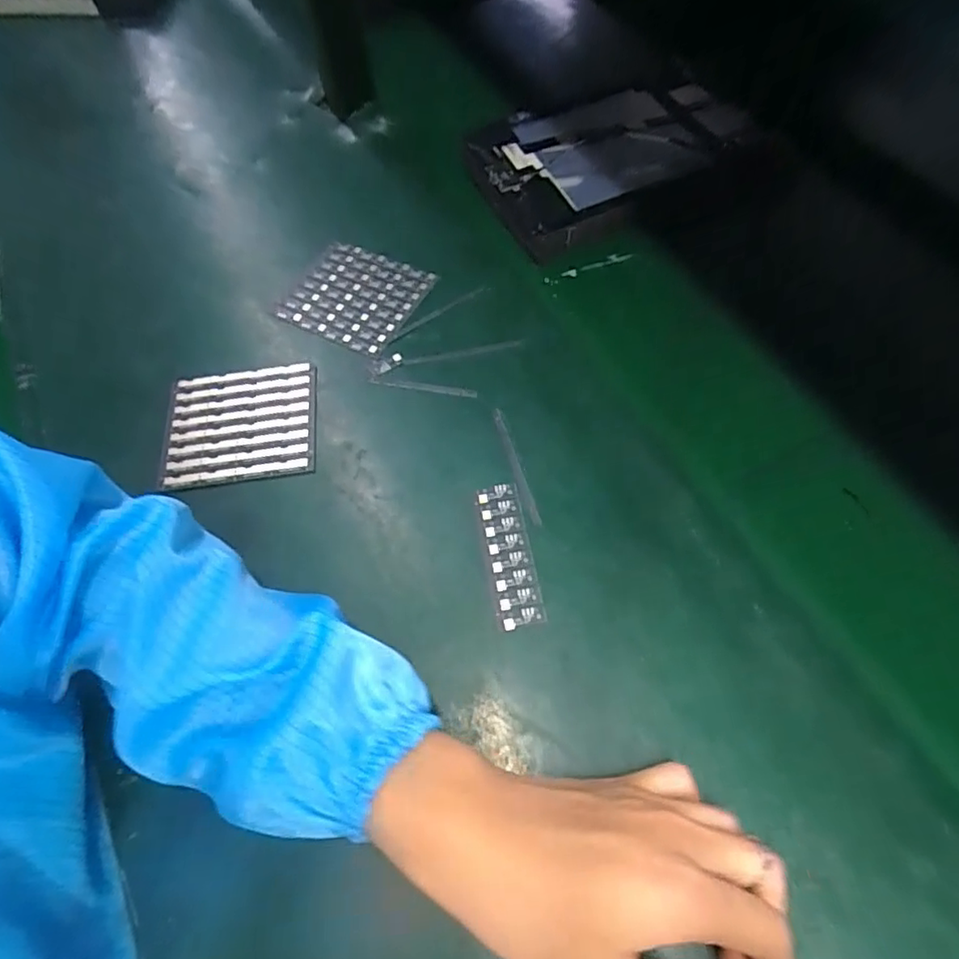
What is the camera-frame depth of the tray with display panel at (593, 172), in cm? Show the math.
Edge pixels: (504, 225), (741, 110)
Real span across the line of sight ≈ 23.7 cm
Span in the image = sqrt((741 - 504)^2 + (225 - 110)^2) = 263 px
Focal length ≈ 600 px
Distance from the camera = focal length * real span / span in the image = 600 * 23.7 / 263 = 54.1 cm
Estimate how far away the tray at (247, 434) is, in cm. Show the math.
Edge pixels: (166, 437), (316, 416)
Real span across the line of sight ≈ 11.1 cm
Span in the image = sqrt((316 - 166)^2 + (437 - 416)^2) = 151 px
Distance from the camera = focal length * real span / span in the image = 600 * 11.1 / 151 = 44.1 cm
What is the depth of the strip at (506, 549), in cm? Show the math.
Edge pixels: (495, 484), (523, 626)
Real span across the line of sight ≈ 9.1 cm
Span in the image = sqrt((523 - 495)^2 + (626 - 484)^2) = 145 px
Distance from the camera = focal length * real span / span in the image = 600 * 9.1 / 145 = 37.7 cm
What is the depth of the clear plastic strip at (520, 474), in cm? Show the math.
Edge pixels: (494, 408), (537, 526)
Real span across the line of sight ≈ 8.5 cm
Span in the image = sqrt((537 - 494)^2 + (526 - 408)^2) = 126 px
Distance from the camera = focal length * real span / span in the image = 600 * 8.5 / 126 = 40.5 cm
